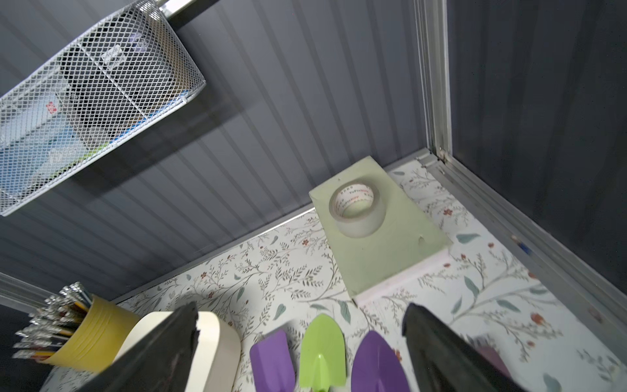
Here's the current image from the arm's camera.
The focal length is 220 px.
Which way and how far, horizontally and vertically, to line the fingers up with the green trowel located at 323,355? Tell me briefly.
2.8 centimeters right and 26.6 centimeters down, roughly.

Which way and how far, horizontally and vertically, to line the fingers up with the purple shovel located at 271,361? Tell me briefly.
5.5 centimeters left and 30.4 centimeters down, roughly.

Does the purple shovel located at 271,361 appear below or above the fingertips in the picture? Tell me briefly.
The purple shovel located at 271,361 appears below the fingertips in the picture.

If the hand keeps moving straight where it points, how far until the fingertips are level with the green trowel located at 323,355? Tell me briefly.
Around 13.2 centimeters forward.

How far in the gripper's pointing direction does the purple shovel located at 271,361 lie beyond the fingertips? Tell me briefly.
14.3 centimeters more.

